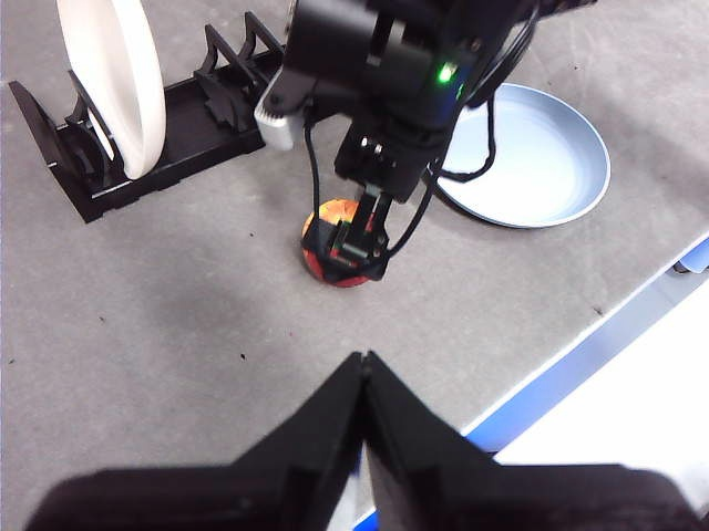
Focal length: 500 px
(1) Work out how far the point at (452, 49) is from the camera's viewpoint. Measure in m. Number only.
Solution: 0.250
(2) Find the distance between the cream-white plate at (112, 79) and the point at (353, 247). Measure in m. Number only.
Solution: 0.304
(3) Which of these two is further from the camera: the cream-white plate at (112, 79), the point at (353, 247)?
Solution: cream-white plate at (112, 79)
(4) Are the camera and the point at (417, 302) separated by more than 0.3 m?
Solution: Yes.
